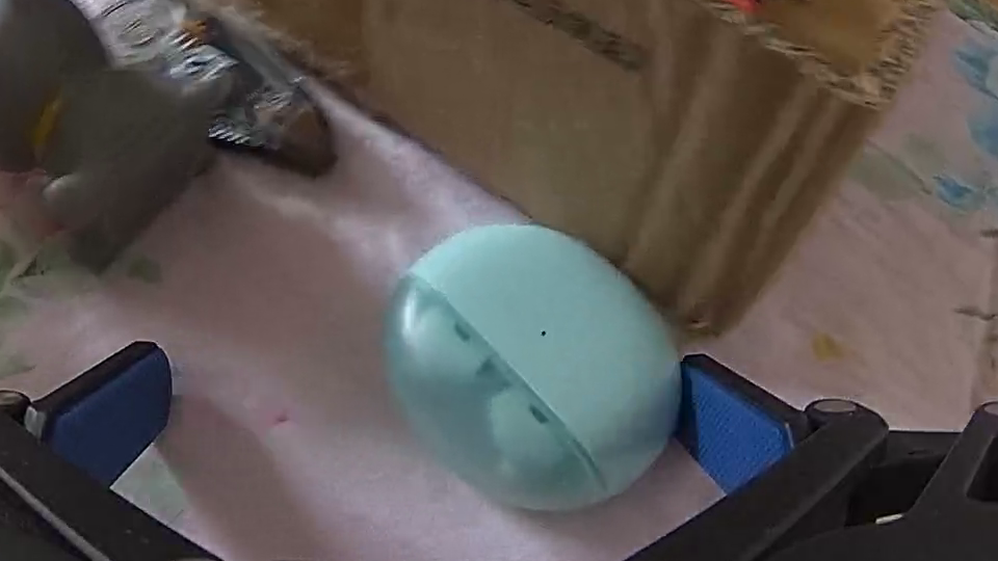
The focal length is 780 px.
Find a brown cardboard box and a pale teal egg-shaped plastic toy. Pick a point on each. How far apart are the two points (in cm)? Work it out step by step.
Brown cardboard box: at (683, 132), depth ~ 11.9 cm
Pale teal egg-shaped plastic toy: at (532, 366), depth ~ 13.2 cm
Offset across the image ~ 4.6 cm
Depth offset = 13.2 - 11.9 = 1.3 cm
Distance = sqrt(offset across the image**2 + depth offset**2) = sqrt(4.6**2 + 1.3**2) = 4.8 cm
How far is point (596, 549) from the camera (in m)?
0.130
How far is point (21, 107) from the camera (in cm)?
14.5
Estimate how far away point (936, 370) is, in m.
0.148
